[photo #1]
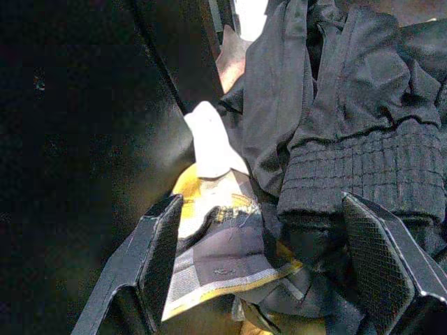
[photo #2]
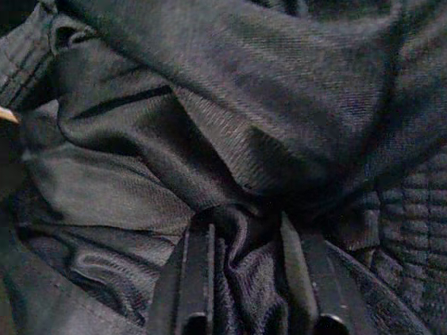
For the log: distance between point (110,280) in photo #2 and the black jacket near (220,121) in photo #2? 2.5 inches
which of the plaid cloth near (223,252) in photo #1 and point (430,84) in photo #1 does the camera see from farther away the plaid cloth near (223,252) in photo #1
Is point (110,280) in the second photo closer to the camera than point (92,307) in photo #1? nope
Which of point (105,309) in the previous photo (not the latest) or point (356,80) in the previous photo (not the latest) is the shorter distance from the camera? point (105,309) in the previous photo (not the latest)
